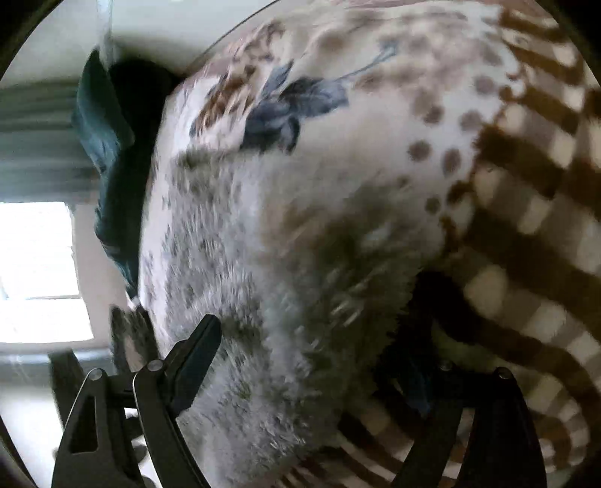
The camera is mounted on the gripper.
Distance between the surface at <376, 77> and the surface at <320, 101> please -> 1.4 in
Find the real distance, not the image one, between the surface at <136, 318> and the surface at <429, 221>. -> 31.5 in
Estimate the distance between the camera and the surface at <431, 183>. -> 3.0 in
